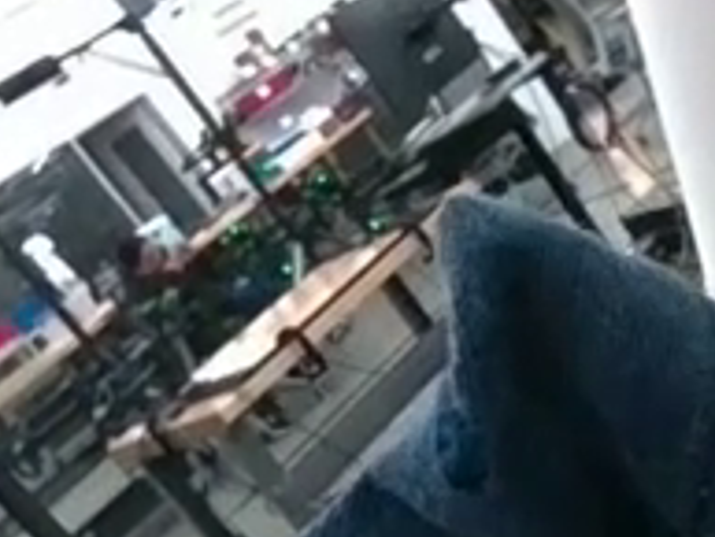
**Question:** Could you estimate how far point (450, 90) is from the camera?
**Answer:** 5.1 meters

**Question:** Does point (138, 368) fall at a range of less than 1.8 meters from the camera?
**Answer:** Nope

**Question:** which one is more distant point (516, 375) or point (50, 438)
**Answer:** Point (50, 438)

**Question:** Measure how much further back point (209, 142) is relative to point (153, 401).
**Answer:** 1.1 meters

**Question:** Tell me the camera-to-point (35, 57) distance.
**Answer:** 5.1 meters

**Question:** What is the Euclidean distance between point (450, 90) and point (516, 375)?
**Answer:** 5.1 meters

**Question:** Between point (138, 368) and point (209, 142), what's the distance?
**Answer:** 1.2 meters

